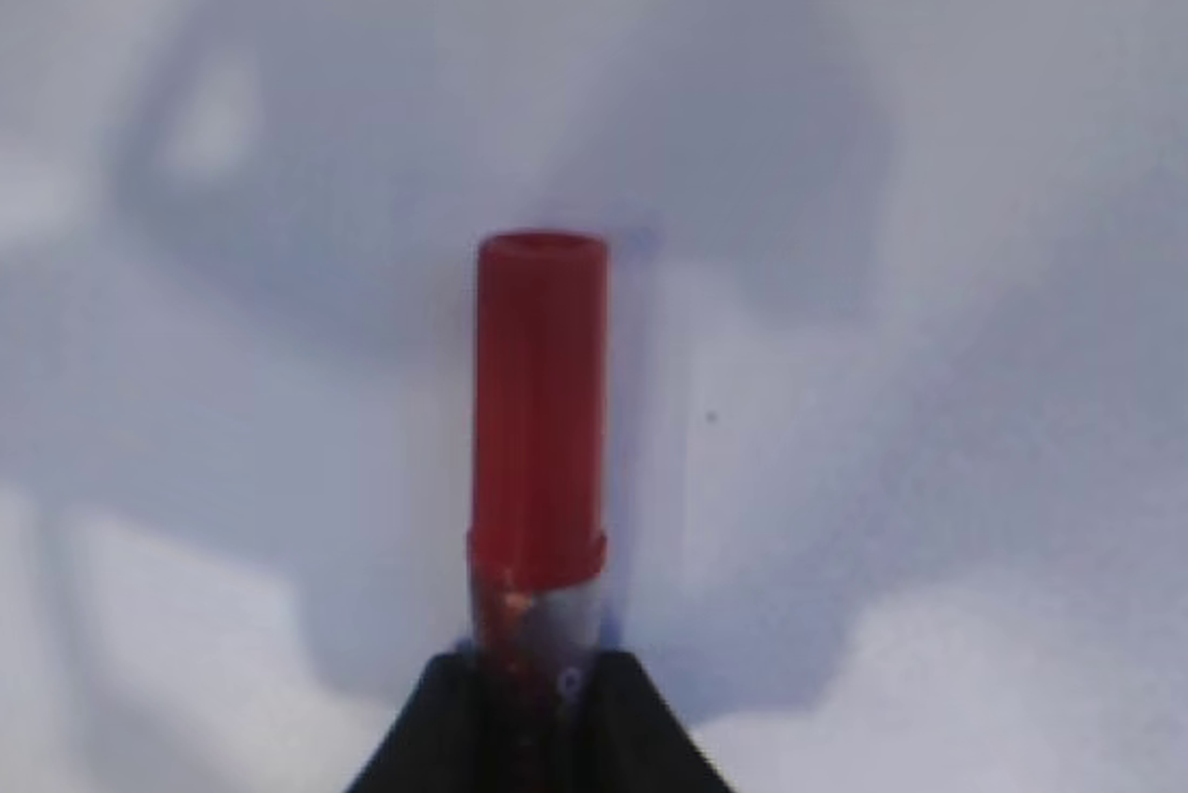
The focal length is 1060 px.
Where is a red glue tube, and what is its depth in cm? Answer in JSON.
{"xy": [538, 547], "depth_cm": 10.2}
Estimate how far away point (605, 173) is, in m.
0.10
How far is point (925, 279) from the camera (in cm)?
10.3
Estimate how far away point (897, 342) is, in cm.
10.5
